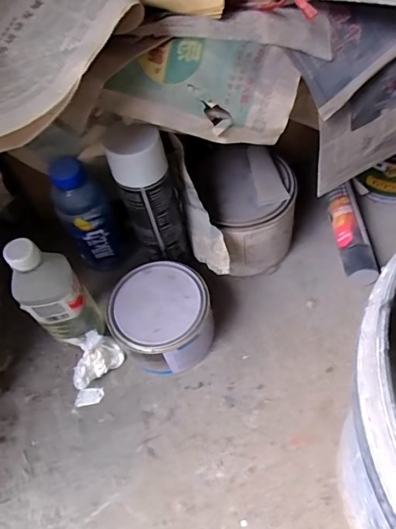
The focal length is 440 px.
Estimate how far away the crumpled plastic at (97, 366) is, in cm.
58.8
